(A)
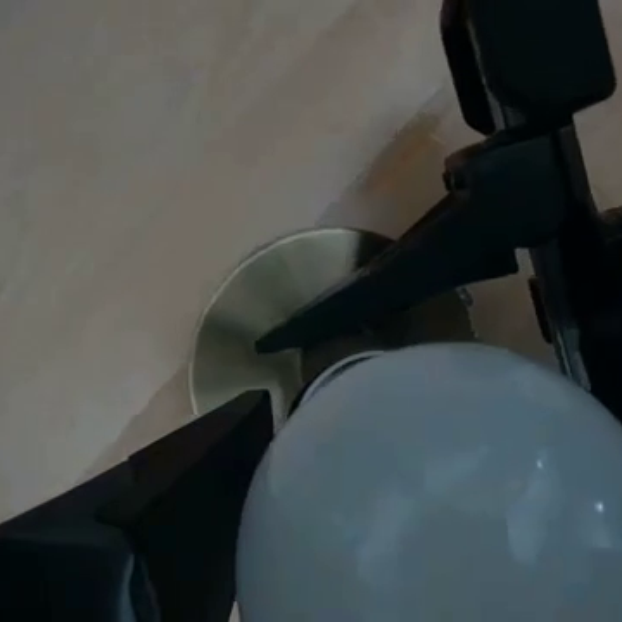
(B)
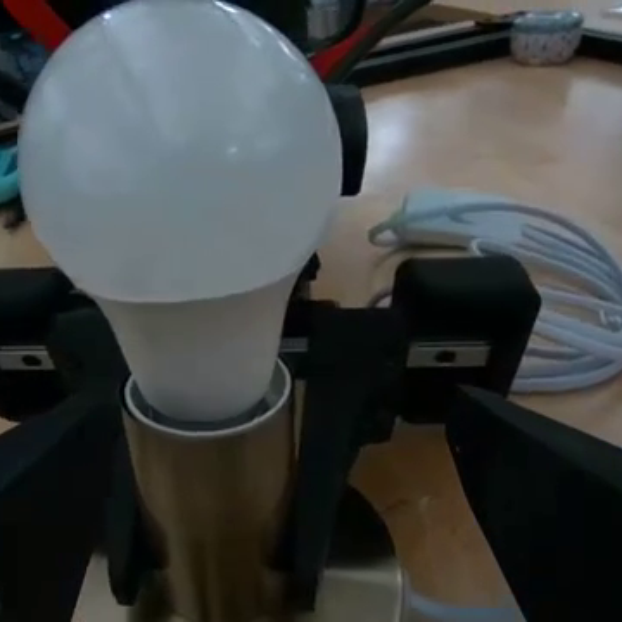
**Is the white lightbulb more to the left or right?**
Left

